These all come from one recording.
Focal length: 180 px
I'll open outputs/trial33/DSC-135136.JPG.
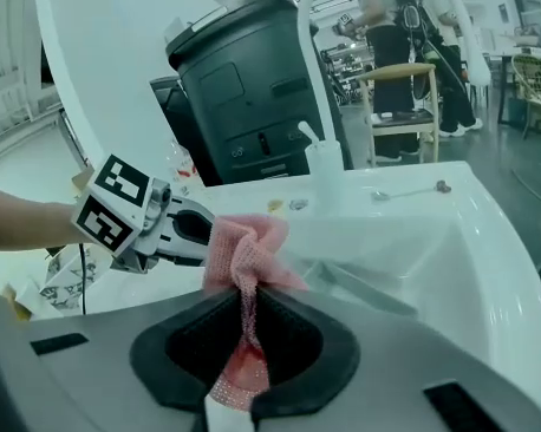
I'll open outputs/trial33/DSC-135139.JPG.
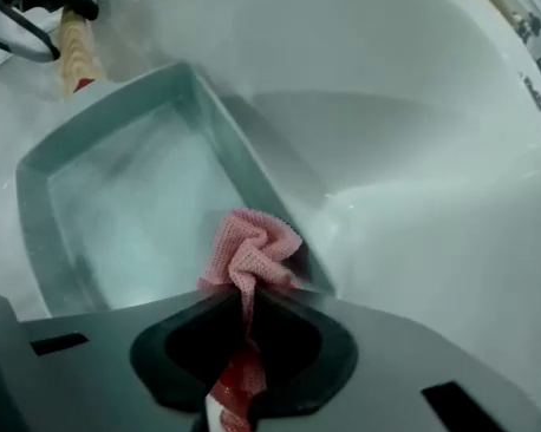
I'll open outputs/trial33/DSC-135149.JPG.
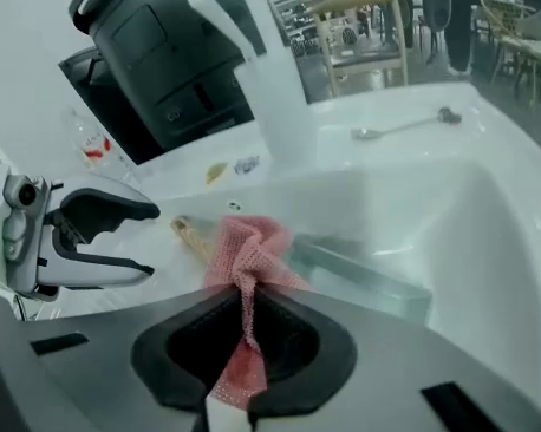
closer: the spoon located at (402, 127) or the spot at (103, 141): The spoon located at (402, 127).
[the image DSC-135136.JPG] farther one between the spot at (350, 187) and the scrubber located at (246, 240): The spot at (350, 187).
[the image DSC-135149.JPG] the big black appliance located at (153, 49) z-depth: 299 millimeters.
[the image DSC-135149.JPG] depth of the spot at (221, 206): 257 millimeters.
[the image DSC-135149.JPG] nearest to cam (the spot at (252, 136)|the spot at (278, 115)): The spot at (278, 115).
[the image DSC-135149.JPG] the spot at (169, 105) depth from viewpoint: 435 millimeters.
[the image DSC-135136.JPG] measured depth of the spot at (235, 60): 457 millimeters.
